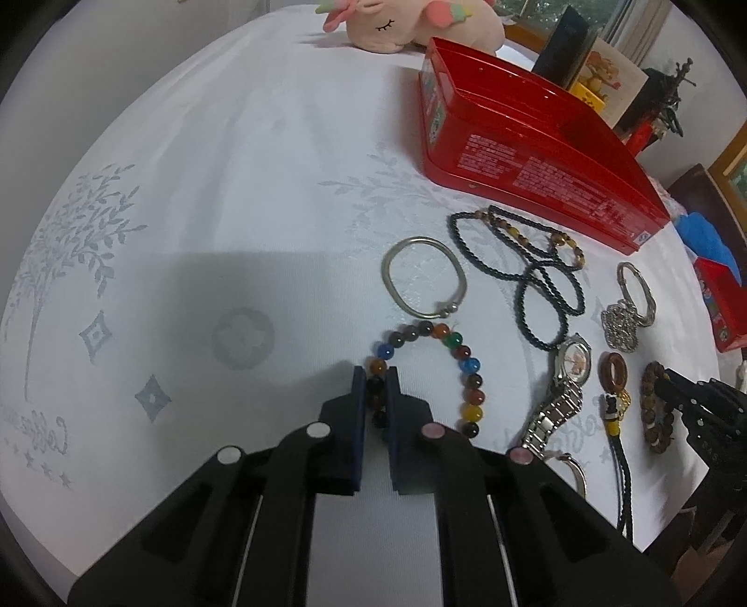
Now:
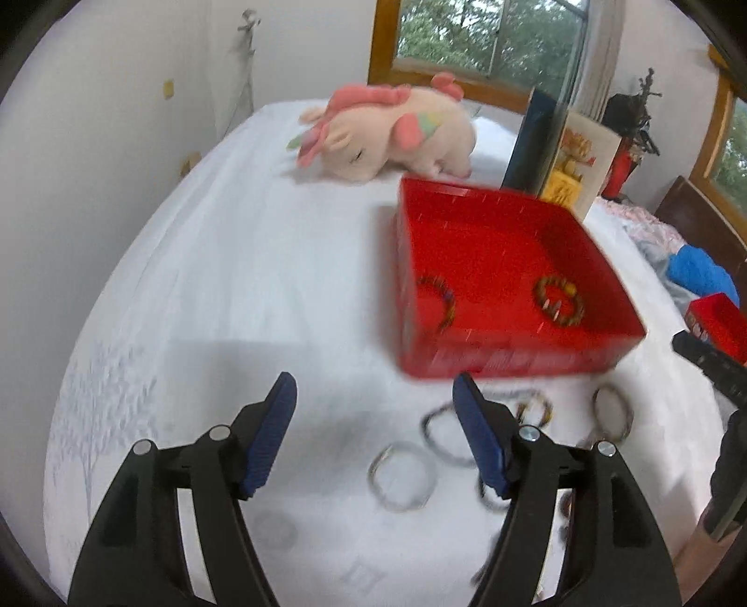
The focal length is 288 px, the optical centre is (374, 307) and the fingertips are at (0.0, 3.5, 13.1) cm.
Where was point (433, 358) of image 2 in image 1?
[464, 150]
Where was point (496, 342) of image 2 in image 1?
[530, 144]
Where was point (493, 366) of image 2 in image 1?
[524, 185]
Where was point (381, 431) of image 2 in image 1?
[400, 220]
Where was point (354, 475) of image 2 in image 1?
[365, 262]
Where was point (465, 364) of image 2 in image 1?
[496, 170]
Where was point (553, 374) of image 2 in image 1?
[582, 228]
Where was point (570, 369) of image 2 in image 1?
[598, 225]
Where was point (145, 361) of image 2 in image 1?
[132, 173]
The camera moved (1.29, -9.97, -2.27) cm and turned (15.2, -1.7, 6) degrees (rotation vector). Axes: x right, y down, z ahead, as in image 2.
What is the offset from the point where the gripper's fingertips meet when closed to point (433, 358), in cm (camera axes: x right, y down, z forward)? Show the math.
Match in image 1: (464, 150)
Lens distortion: too large to triangulate
Estimated depth ≈ 19.5 cm
Right of the camera = (x − centre x) × depth / focal length = (433 − 374) × 19.5 / 288 = 4.0 cm
Down from the camera = (y − centre y) × depth / focal length = (358 − 307) × 19.5 / 288 = 3.5 cm
Offset = (right, down, depth) − fingertips = (4.0, 3.5, 19.5) − (0.0, 3.5, 13.1) = (4.0, 0.0, 6.4) cm
Would the fingertips close on that exact spot? no
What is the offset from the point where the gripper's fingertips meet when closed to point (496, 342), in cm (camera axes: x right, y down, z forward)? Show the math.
Match in image 1: (530, 144)
Lens distortion: too large to triangulate
Estimated depth ≈ 17.9 cm
Right of the camera ≈ 8.1 cm
Down from the camera ≈ 2.3 cm
Offset = (right, down, depth) − fingertips = (8.1, 2.3, 17.9) − (0.0, 3.5, 13.1) = (8.1, -1.2, 4.8) cm
Would the fingertips close on that exact spot? no
